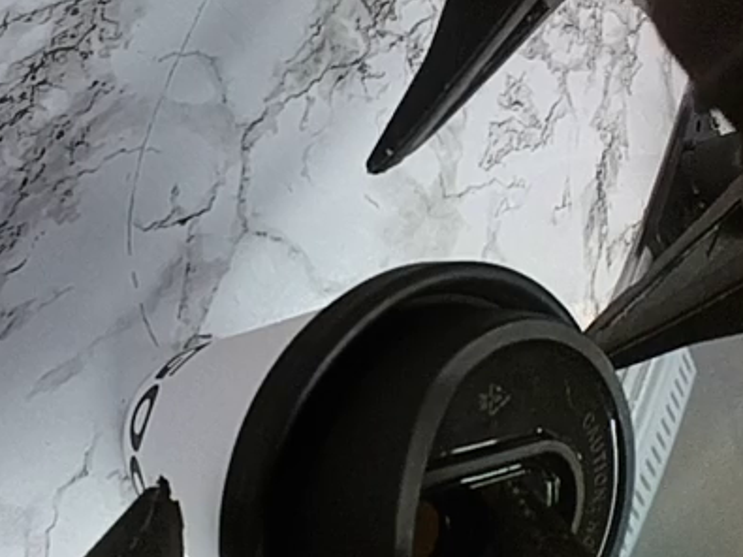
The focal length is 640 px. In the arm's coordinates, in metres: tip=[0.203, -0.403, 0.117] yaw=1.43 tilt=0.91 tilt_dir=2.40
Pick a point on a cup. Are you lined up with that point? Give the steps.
Cup: pixel (337, 446)
Going straight down, the gripper lands at: (335, 518)
Offset right in the picture ≈ -0.007 m
Offset up in the picture ≈ 0.014 m
Picture right, in the arm's axes = (cos(yaw), sin(yaw)) = (cos(1.43), sin(1.43)) = (0.140, 0.990)
Picture up, in the arm's axes = (-sin(yaw), cos(yaw)) = (-0.990, 0.140)
Move = offset right · picture right + offset up · picture up = -0.007 · (0.140, 0.990) + 0.014 · (-0.990, 0.140) = (-0.015, -0.005) m
Goal = tip + move = (0.203, -0.403) + (-0.015, -0.005) = (0.188, -0.408) m
Length of the move = √((-0.015)² + (-0.005)²) = 0.016 m
Lined up (within 0.02 m)? 0.016 < 0.02, so yes
